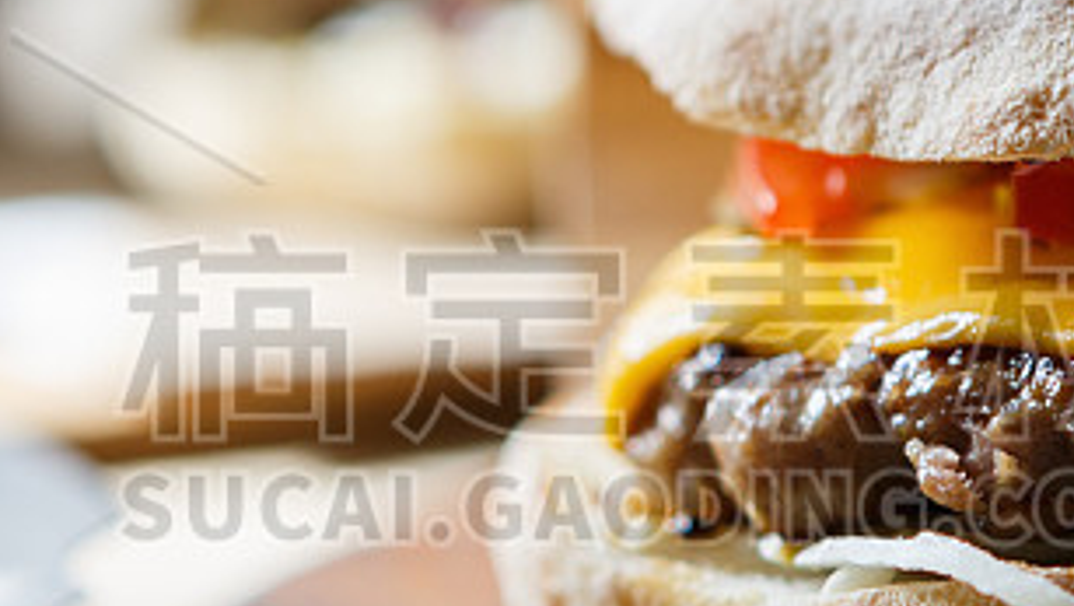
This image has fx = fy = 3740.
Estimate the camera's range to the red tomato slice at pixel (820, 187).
10.9 inches
